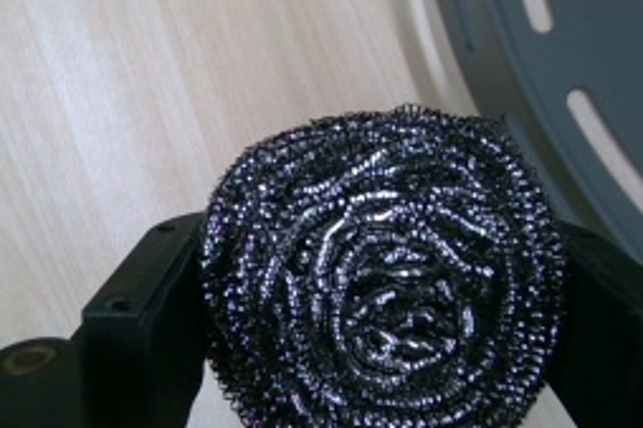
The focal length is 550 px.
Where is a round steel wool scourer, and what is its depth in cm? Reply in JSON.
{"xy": [383, 246], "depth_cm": 6.5}
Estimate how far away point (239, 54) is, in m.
0.183
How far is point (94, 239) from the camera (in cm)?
18.4
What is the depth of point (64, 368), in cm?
6.2
